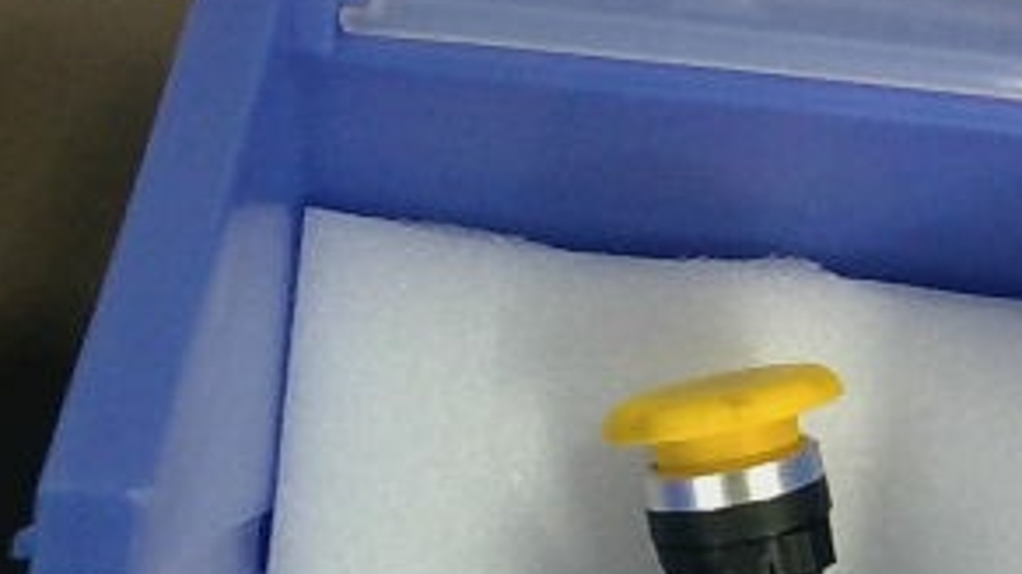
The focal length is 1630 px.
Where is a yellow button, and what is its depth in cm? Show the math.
Location: (719, 421)
Edges: (613, 443), (822, 404)
Apparent span = √((822 − 613)² + (443 − 404)²) = 213 px
True span ≈ 3.4 cm
Depth = focal length × true span ÷ apparent span = 1630 × 3.4 ÷ 213 = 26.0 cm
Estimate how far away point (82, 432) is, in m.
0.181
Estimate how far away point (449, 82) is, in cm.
24.5
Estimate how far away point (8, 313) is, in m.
0.311
